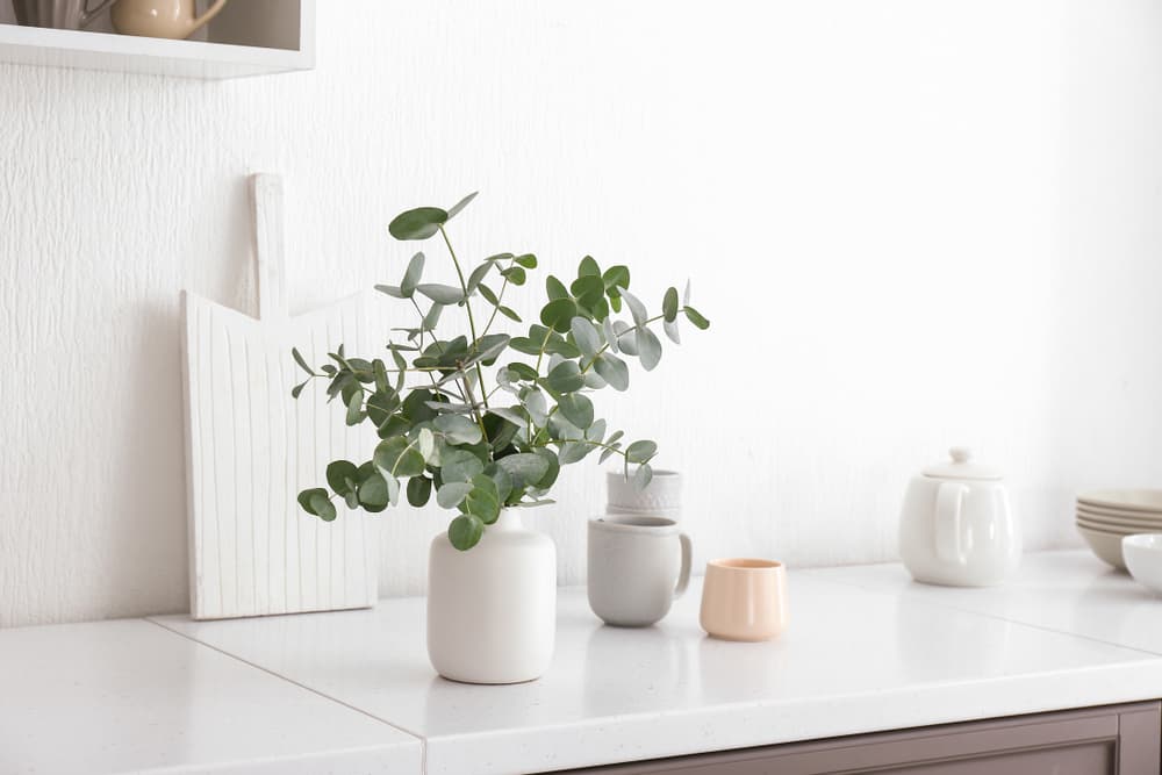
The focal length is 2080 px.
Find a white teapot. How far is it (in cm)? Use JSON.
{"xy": [959, 525], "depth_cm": 229.7}
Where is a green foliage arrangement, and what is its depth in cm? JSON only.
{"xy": [473, 414], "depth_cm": 183.2}
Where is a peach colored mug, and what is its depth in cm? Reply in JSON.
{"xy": [744, 600], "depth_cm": 199.4}
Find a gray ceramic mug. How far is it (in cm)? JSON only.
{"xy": [636, 568], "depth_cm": 203.9}
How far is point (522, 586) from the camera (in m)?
1.810
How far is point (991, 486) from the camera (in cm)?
231.0
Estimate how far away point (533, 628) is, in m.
1.818
